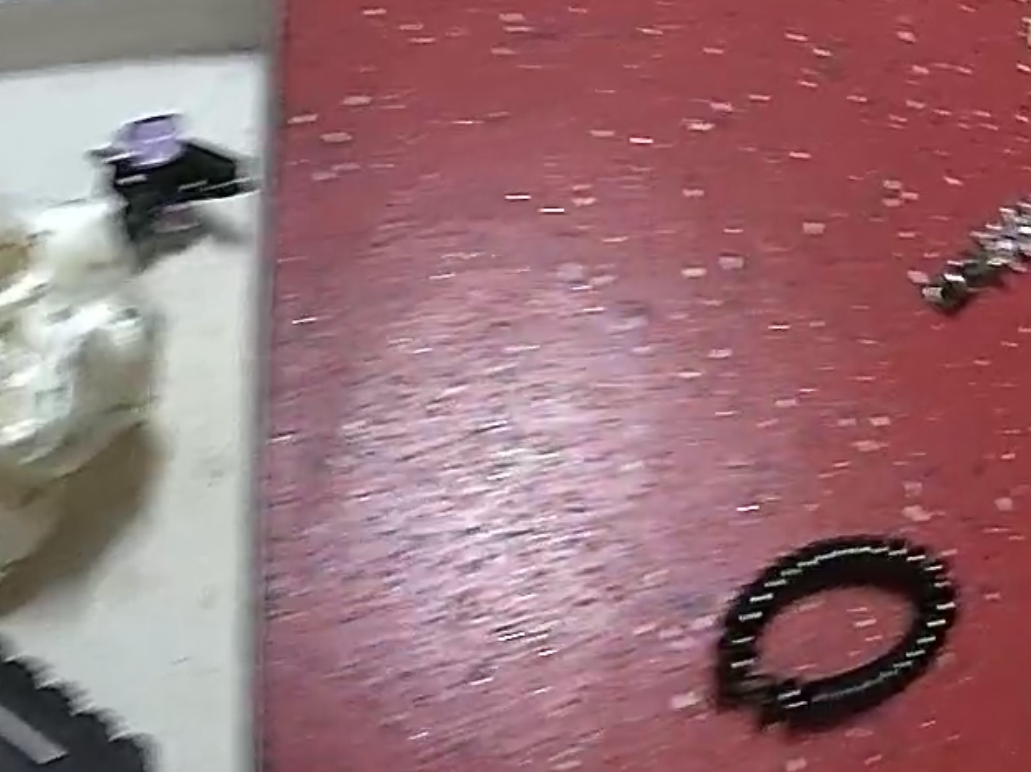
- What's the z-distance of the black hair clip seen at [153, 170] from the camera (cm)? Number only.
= 22.4
